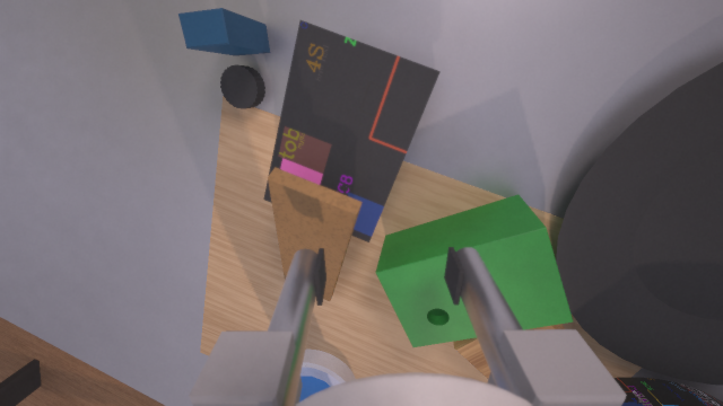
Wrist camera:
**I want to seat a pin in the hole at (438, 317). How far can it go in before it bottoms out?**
Approximately 1cm.

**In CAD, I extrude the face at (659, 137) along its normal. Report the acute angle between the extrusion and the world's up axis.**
Approximately 9°.

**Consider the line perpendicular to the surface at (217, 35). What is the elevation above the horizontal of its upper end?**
Approximately 90°.

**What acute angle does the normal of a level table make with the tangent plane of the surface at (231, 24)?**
Approximately 1°.

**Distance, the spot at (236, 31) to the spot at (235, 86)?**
Approximately 5cm.

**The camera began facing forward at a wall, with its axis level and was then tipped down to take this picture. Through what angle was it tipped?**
Approximately 65°.

